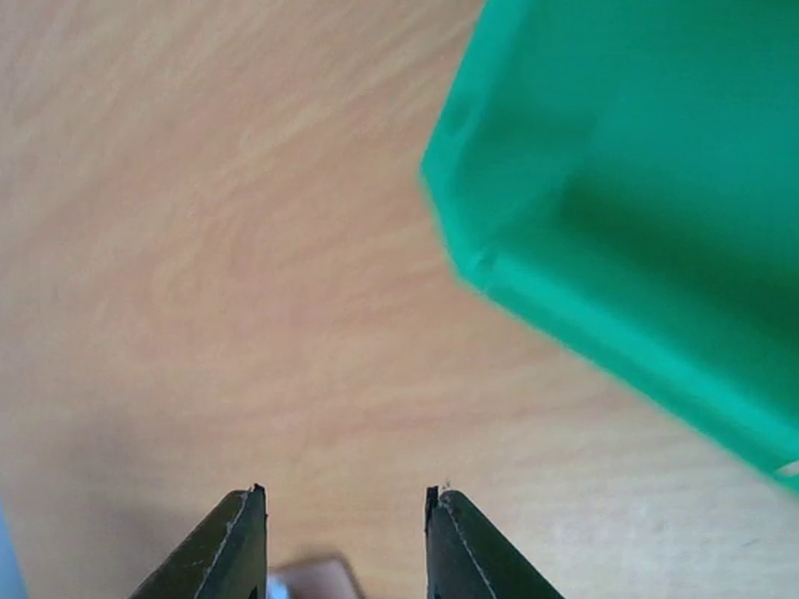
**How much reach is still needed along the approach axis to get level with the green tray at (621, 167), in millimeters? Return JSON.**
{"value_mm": 115}

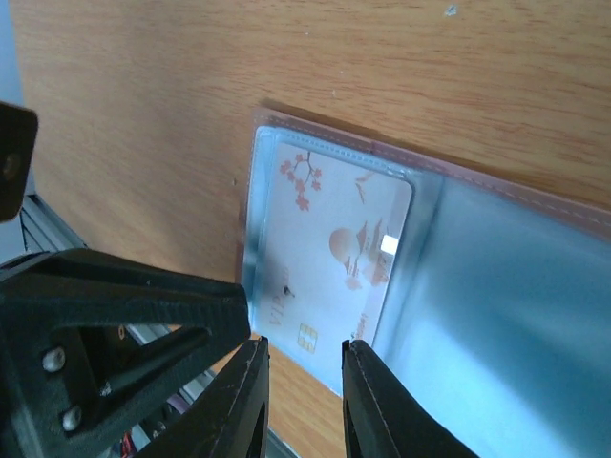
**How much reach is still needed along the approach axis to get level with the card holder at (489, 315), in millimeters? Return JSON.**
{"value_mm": 11}

